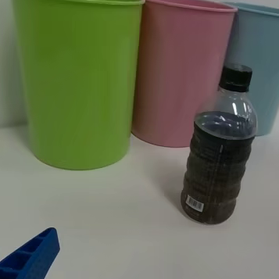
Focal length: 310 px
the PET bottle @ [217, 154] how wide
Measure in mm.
Somewhere near 66 mm.
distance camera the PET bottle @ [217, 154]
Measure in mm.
The PET bottle @ [217, 154] sits about 322 mm away.
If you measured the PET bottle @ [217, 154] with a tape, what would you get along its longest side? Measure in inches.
7.3 in, roughly.
